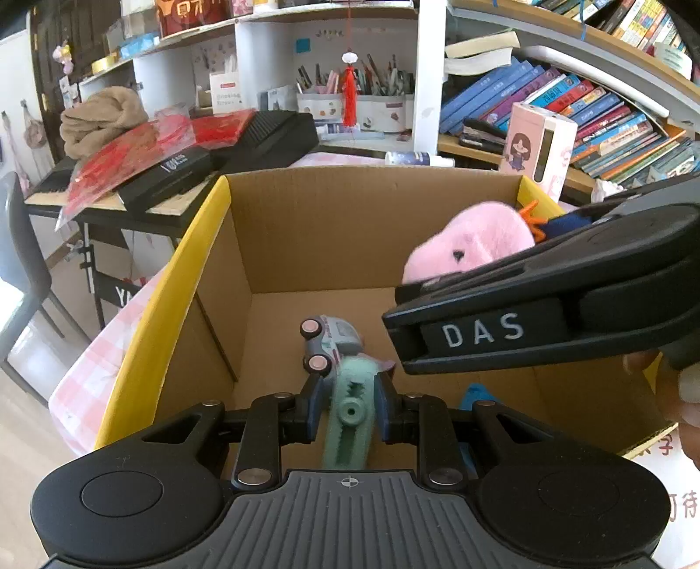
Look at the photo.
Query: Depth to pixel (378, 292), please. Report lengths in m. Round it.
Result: 0.29 m
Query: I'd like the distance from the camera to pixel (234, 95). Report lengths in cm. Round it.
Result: 63 cm
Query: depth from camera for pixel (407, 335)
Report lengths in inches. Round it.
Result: 4 in
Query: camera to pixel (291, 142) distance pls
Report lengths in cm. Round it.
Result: 54 cm
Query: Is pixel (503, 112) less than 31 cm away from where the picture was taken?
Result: nope
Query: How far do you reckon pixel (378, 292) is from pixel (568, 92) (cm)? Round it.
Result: 54 cm
